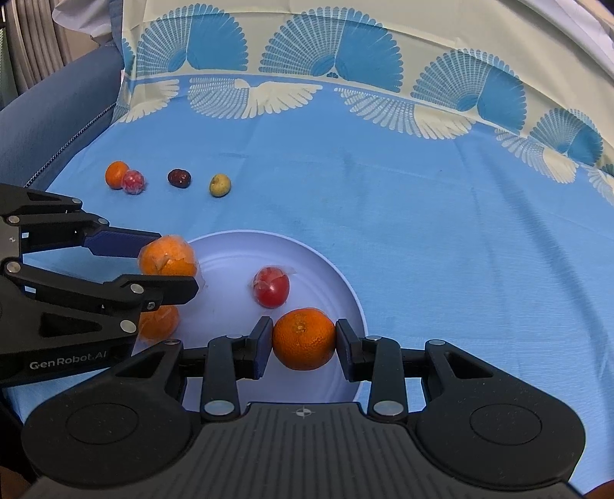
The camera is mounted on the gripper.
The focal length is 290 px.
So how far away from us is pixel (396, 289) in this picture in centimeters?

24.8 cm

Distance of pixel (312, 371) from camera < 47 cm? Reply YES or NO.

YES

Please compute the straight-line distance between pixel (312, 371) and pixel (390, 179). In centimeters, please.

24.9 cm

Is pixel (527, 228) more in the foreground than pixel (286, 81)? Reply YES or NO.

YES

What's the depth to pixel (411, 100) in centimeters?

46.8 cm

